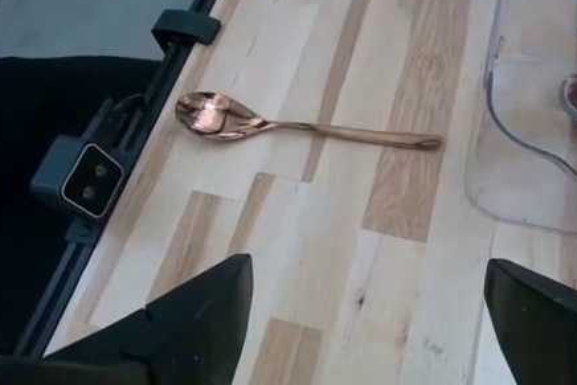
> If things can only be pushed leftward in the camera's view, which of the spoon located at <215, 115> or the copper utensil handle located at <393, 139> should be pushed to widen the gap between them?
the spoon
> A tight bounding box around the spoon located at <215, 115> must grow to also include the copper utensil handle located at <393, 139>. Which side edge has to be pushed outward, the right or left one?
right
